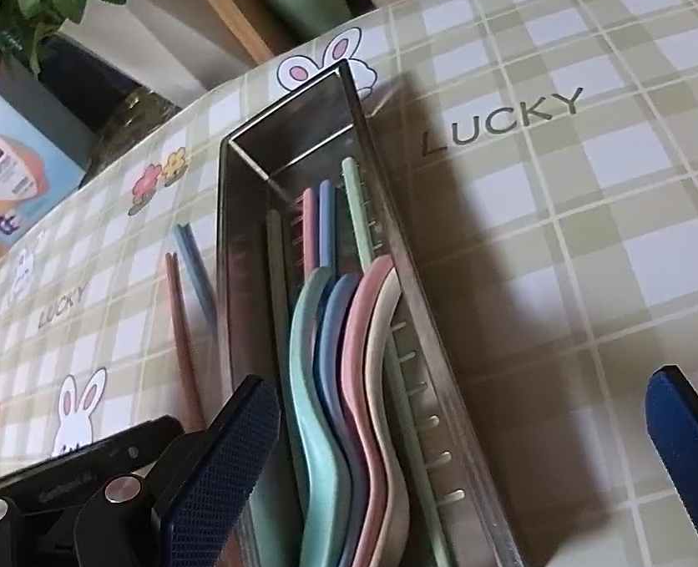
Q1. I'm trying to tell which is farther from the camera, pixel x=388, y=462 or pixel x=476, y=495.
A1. pixel x=388, y=462

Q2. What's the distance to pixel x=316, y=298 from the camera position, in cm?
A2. 22.9

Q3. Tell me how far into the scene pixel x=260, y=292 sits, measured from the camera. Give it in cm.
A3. 26.4

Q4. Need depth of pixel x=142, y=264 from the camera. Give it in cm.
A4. 37.7

